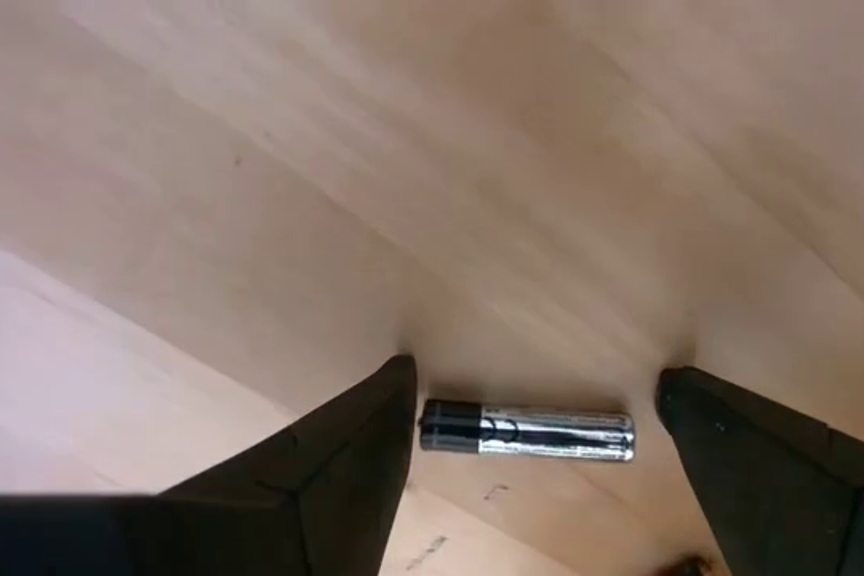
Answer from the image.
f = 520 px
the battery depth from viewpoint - 10.1 centimeters
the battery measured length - 4.2 centimeters
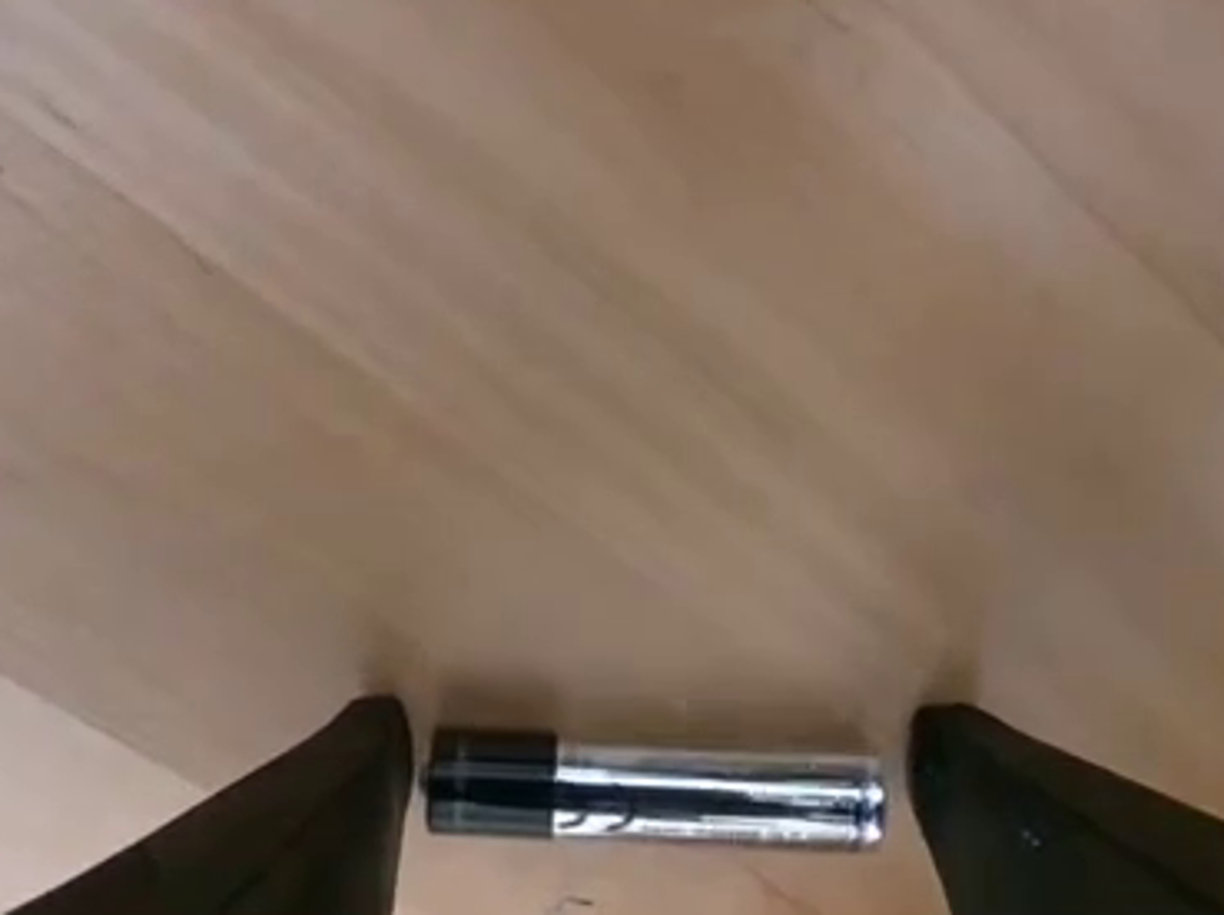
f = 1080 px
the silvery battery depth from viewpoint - 9.6 centimeters
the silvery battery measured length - 4.2 centimeters
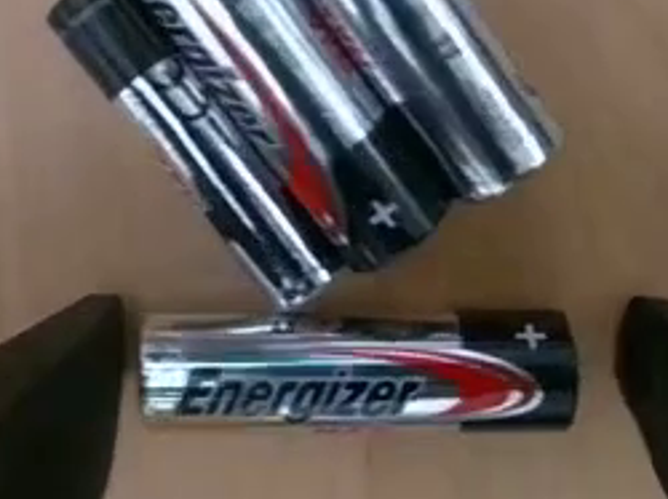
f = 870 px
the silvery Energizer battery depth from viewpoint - 9.4 centimeters
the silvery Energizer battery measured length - 4.7 centimeters
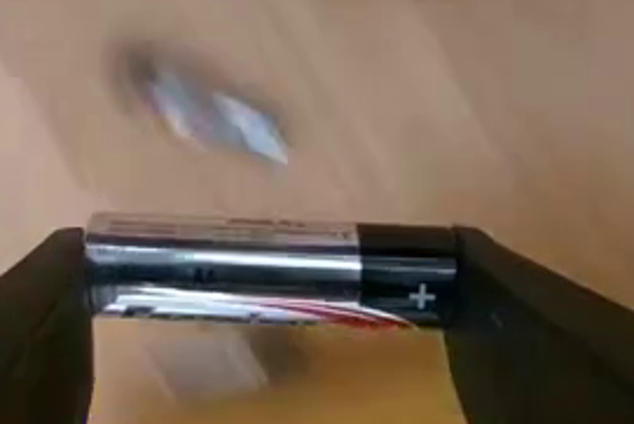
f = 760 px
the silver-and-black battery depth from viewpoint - 9.5 centimeters
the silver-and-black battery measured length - 4.7 centimeters
